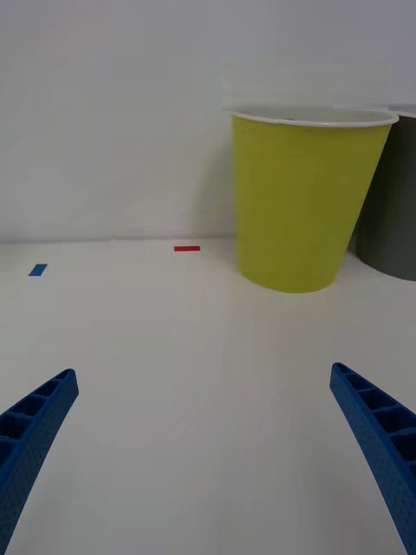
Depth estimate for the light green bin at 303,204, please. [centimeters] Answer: 41.0 centimeters
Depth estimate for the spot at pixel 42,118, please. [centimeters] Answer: 51.2 centimeters
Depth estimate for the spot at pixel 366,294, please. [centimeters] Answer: 49.0 centimeters
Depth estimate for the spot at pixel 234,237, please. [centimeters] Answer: 64.7 centimeters
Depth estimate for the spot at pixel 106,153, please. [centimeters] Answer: 54.6 centimeters
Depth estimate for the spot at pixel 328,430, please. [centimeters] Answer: 30.3 centimeters
